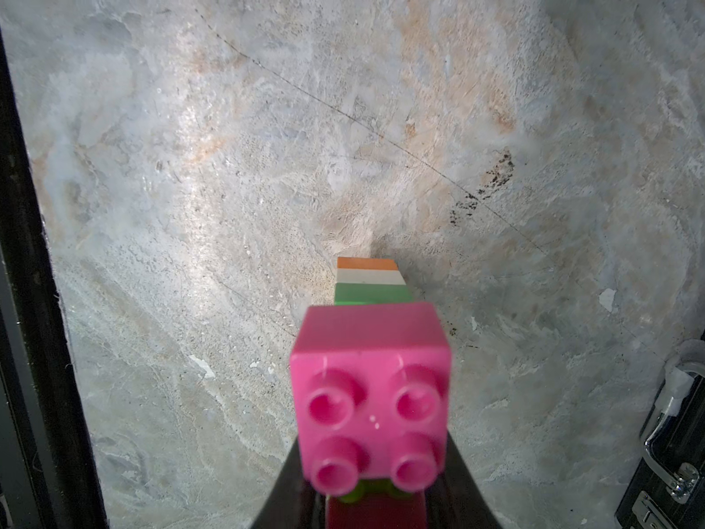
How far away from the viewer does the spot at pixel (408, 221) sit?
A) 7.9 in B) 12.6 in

A

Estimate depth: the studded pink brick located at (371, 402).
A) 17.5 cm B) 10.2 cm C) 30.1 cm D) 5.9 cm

D

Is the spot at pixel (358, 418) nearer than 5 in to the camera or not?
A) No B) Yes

B

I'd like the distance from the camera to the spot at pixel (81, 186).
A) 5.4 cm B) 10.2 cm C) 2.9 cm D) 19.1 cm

D

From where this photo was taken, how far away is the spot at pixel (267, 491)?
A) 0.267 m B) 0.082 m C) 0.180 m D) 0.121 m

A

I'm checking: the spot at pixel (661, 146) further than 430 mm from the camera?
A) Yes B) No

B

